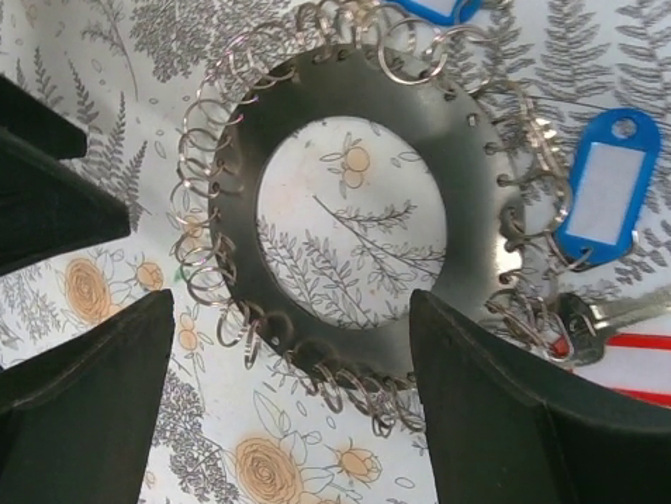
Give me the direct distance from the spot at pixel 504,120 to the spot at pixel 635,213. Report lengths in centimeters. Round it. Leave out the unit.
5

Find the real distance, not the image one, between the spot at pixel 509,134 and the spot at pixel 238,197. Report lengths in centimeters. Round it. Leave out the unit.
12

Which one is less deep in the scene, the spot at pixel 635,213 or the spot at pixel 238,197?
spot at pixel 635,213

